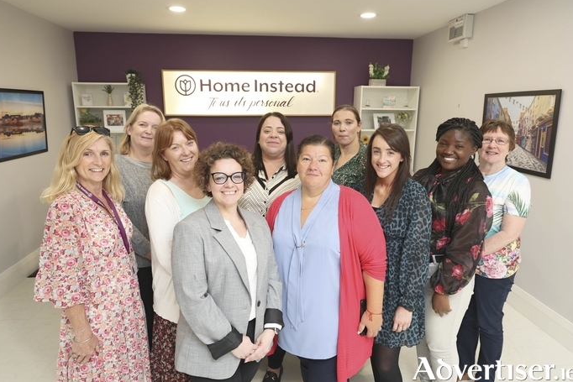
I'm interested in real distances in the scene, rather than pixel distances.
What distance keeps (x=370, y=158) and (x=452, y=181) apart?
39 cm

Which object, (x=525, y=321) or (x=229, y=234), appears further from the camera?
(x=525, y=321)

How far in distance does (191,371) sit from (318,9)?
364 centimetres

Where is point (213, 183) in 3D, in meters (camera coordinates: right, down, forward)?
(-0.28, -0.03, 1.40)

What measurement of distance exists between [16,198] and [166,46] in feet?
8.97

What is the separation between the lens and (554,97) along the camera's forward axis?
9.30 ft

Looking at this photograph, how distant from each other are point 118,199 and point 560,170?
316cm

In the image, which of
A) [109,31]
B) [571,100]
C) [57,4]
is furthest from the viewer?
[109,31]

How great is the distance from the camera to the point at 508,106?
335 centimetres

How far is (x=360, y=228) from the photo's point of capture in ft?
4.85

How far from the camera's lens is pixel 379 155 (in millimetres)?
1647

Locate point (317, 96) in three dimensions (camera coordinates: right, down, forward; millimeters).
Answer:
(454, -1407, 5353)

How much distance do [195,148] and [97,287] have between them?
2.46ft

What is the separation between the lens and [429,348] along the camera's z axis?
1866 mm

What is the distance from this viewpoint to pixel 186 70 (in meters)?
5.07

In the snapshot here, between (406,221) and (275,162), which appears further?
(275,162)

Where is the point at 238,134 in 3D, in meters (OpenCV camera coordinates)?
(-0.73, -0.85, 5.42)

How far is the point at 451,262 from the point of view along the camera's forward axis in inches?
64.9

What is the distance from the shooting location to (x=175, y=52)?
506cm

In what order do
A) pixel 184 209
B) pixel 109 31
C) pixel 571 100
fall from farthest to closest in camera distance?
pixel 109 31 > pixel 571 100 > pixel 184 209

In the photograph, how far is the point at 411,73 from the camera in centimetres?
549

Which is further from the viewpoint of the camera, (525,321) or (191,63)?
(191,63)

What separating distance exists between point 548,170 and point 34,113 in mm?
4993
